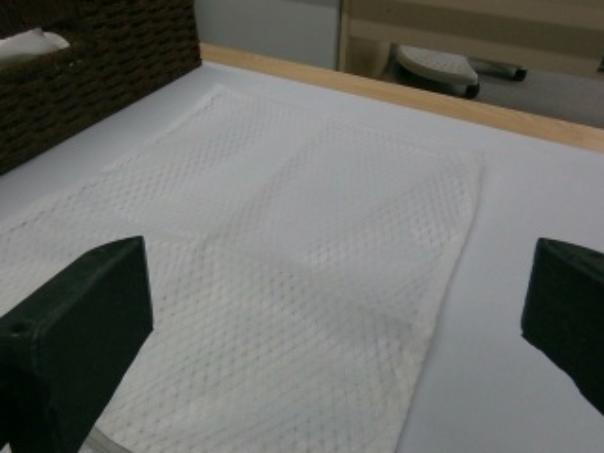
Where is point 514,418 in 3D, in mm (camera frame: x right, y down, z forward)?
(97, 87, 186)

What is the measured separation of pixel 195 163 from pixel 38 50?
0.16m

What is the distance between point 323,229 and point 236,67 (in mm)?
296

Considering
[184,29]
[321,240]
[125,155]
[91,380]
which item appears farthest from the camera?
[184,29]

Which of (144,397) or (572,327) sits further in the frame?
(144,397)

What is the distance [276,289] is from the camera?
238 millimetres

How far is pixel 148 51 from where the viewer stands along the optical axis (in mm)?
405

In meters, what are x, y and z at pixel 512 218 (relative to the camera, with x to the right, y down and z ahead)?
(0.147, -0.006, 0.286)

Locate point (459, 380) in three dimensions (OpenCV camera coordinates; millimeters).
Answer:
(76, 75, 199)

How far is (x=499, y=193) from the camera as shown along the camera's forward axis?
1.003ft

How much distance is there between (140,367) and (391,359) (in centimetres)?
12.6

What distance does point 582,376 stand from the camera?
3.11 inches

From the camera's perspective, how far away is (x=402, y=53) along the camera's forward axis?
5.635 ft

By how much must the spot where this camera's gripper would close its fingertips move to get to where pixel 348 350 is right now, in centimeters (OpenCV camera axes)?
(1.6, 5.7, 9.8)

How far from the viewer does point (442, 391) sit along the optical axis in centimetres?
19.5

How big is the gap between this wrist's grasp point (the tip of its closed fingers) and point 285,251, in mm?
149

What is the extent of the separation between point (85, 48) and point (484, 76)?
70.31 inches

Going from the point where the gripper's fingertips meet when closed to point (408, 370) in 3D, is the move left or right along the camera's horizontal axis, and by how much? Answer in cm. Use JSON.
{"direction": "right", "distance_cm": 4.4}

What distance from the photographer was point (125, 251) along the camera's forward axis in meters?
0.08

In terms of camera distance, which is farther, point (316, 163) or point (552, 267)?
point (316, 163)

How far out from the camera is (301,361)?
0.676ft

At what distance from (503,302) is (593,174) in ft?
0.57

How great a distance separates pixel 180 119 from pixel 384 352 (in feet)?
0.94

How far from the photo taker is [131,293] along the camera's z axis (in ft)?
0.28

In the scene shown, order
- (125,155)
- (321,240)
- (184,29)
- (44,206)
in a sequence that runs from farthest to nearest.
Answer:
(184,29)
(125,155)
(44,206)
(321,240)

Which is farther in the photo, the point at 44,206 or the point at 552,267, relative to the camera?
the point at 44,206

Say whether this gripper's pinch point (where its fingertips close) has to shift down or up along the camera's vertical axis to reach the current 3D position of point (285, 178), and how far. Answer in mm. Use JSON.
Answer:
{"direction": "up", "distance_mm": 44}
